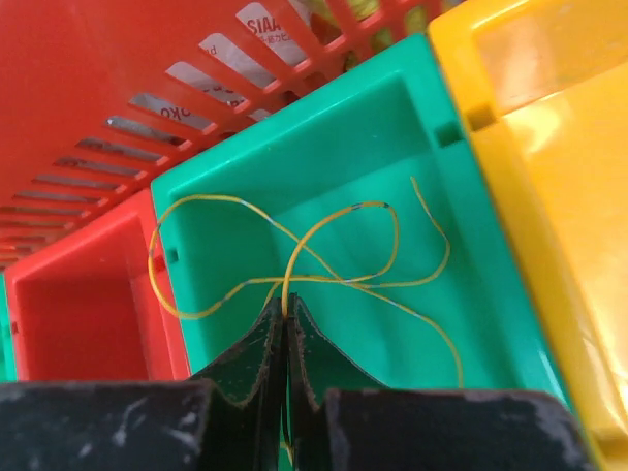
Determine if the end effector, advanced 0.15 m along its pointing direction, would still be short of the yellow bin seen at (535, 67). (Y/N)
N.
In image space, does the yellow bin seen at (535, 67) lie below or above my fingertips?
In the picture, the yellow bin seen at (535, 67) is above the fingertips.
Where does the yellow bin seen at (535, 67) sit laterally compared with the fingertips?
The left/right displacement of the yellow bin seen at (535, 67) relative to the tool tip is 0.089 m to the right.
